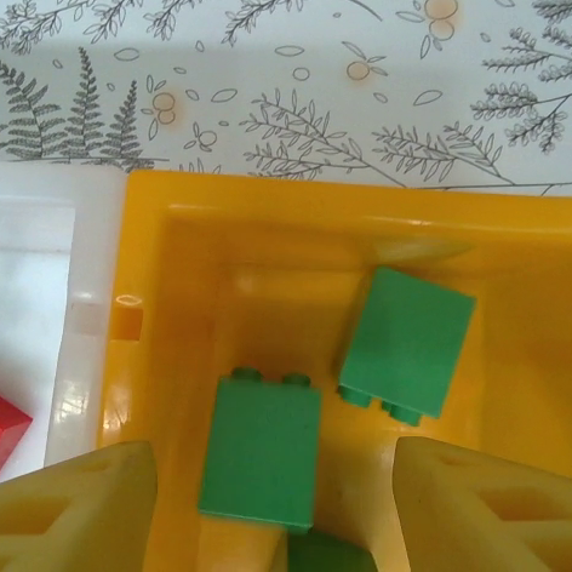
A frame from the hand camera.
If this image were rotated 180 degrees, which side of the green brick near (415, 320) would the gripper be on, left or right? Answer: right
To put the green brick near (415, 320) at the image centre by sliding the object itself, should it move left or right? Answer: left
